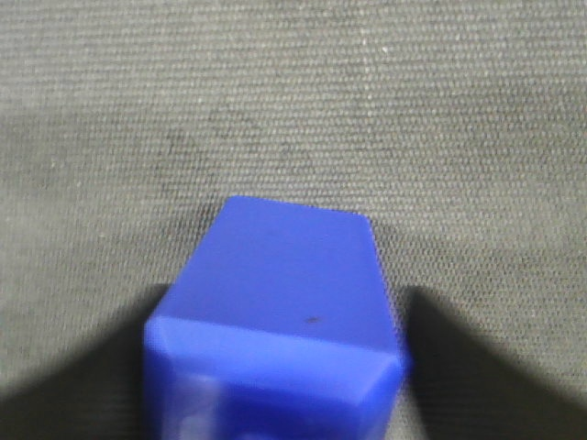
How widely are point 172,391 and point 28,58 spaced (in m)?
0.11

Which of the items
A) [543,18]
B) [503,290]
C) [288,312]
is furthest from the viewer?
[503,290]

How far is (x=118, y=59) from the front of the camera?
0.435 feet

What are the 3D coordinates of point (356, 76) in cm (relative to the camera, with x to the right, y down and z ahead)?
(1.8, -3.6, 12.7)

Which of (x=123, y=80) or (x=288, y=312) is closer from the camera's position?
(x=288, y=312)

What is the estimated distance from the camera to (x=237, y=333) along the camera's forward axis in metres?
0.07

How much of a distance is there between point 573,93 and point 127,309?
0.501 feet

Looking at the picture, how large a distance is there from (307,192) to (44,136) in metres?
0.08

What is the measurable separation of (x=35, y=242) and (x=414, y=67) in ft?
0.44

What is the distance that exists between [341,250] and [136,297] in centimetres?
8.5

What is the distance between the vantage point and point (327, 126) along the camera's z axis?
0.434 ft

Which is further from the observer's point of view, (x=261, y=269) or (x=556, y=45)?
(x=556, y=45)

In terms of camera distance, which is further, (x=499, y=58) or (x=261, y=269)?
(x=499, y=58)

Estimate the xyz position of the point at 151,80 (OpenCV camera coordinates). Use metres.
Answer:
(-0.041, -0.036, 0.133)

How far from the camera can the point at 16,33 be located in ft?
0.44

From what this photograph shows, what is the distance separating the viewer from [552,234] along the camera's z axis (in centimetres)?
13.6

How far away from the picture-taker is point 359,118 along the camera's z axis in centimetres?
13.1

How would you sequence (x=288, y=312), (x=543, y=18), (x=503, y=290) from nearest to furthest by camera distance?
(x=288, y=312) < (x=543, y=18) < (x=503, y=290)

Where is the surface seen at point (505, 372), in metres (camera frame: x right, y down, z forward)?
(0.037, 0.029, 0.079)

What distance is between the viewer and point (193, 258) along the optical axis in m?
0.10

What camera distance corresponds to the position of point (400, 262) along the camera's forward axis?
144mm

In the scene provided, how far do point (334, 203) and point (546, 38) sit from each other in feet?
0.24

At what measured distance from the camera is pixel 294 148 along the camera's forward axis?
13.5 centimetres
